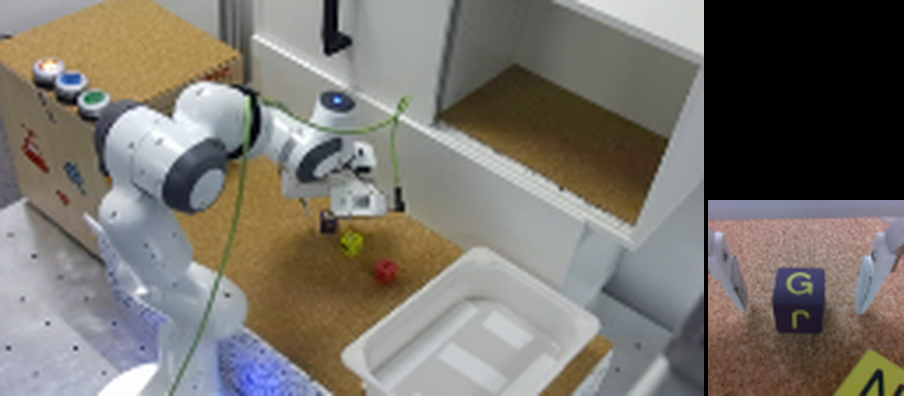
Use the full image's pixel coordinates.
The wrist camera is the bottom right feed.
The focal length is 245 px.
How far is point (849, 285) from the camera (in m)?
0.21
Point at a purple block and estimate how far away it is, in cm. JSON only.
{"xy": [807, 301], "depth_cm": 14.5}
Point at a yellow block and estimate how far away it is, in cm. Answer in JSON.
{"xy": [881, 376], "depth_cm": 11.5}
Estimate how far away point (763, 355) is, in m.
0.16
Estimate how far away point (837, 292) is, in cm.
20.2
